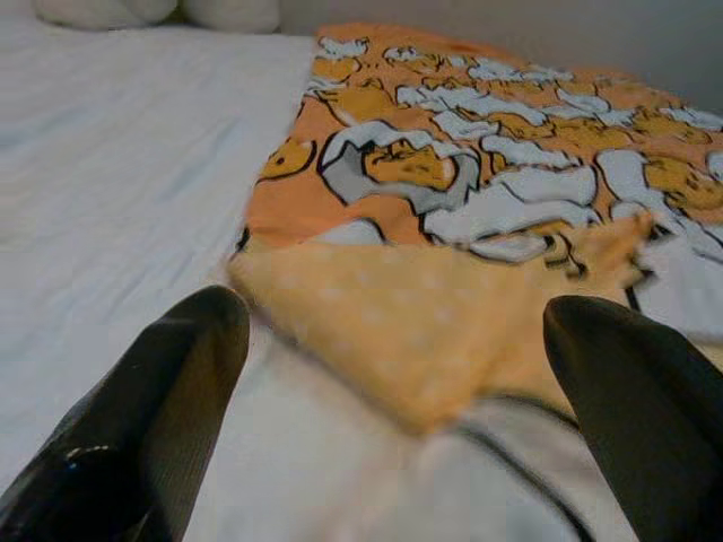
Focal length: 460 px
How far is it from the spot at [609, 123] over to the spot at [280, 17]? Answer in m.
Roughly 0.788 m.
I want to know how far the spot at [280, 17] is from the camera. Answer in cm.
I'd estimate 110.1 cm.
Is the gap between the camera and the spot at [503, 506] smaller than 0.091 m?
no
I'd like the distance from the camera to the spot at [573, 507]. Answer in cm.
I'd say 17.2 cm.
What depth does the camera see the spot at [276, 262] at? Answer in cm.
27.7 cm from the camera.
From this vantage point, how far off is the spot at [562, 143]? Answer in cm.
62.4 cm.
